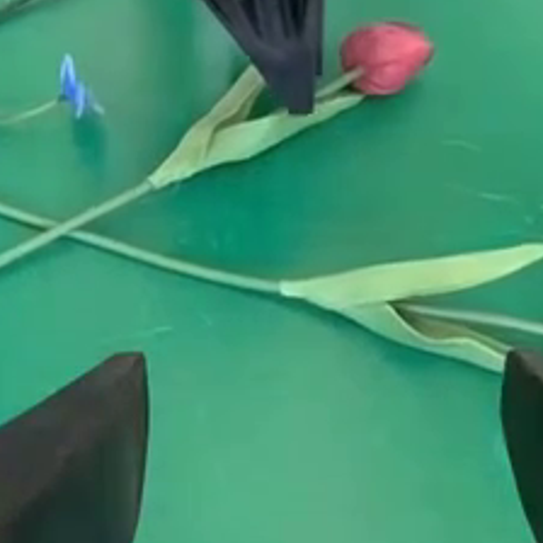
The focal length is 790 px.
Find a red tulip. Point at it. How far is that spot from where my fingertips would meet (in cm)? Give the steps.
Where the fingertips would meet: at (317, 393), depth ≈ 10.9 cm
Red tulip: at (386, 49), depth ≈ 37.8 cm
Ahead = object depth − fingertip depth = 37.8 − 10.9 = 26.9 cm
Right of the fingertips ≈ 5.9 cm
Down from the fingertips ≈ -12.0 cm
Straight-line distance = √(ahead² + right² + down²) = √(26.9² + 5.9² + (-12.0)²) = 30.0 cm
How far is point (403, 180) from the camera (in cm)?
36.7
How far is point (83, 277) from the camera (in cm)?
33.0
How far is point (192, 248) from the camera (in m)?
0.340
